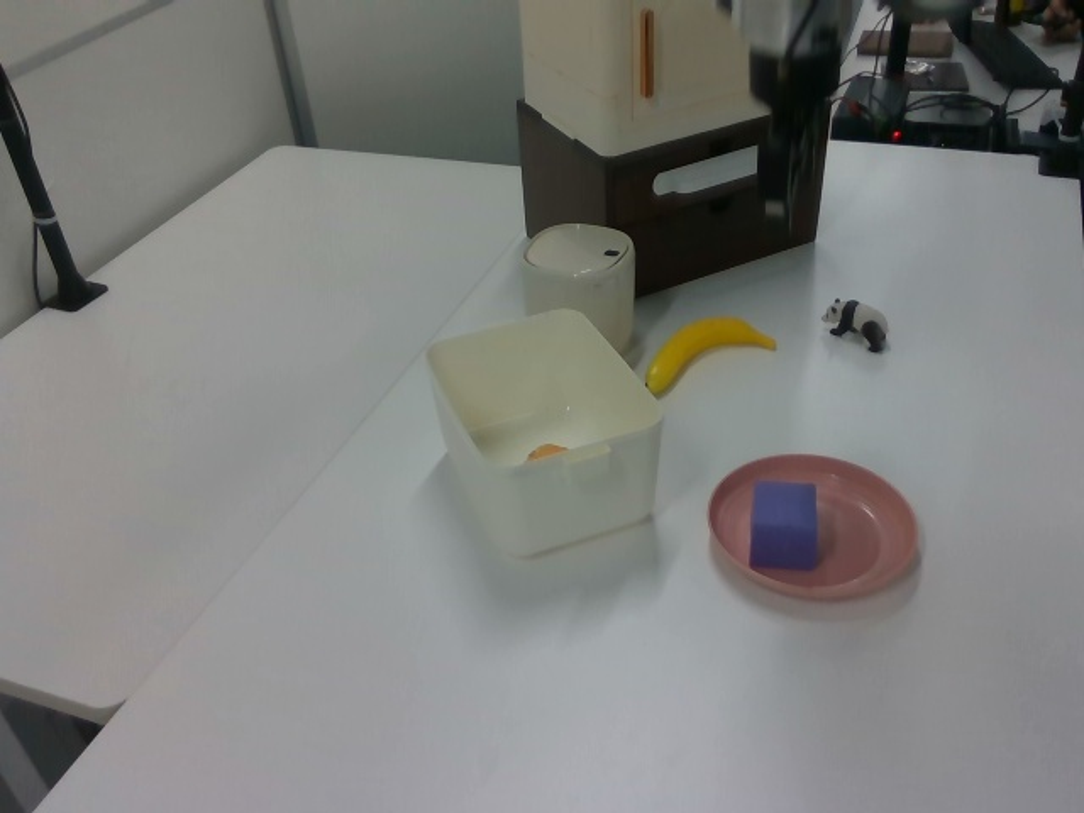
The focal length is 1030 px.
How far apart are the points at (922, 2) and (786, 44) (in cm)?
13.4
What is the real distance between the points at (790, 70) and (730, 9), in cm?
8.2
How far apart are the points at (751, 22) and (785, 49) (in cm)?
3.5
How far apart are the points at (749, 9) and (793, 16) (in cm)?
3.9
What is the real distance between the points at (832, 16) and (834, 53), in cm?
3.9
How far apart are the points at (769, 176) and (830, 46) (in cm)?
11.2
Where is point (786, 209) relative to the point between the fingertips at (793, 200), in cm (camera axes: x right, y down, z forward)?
-1.9, 1.8, -5.1
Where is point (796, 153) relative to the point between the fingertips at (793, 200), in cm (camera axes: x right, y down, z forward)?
-1.3, -2.8, -6.7
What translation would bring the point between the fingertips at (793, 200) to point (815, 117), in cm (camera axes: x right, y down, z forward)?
0.4, -6.1, -6.1
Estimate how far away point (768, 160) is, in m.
0.86
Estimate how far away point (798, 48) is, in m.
0.81
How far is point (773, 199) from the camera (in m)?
0.89
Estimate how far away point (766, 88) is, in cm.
86.0
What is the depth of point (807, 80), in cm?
84.0
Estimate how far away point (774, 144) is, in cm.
85.6
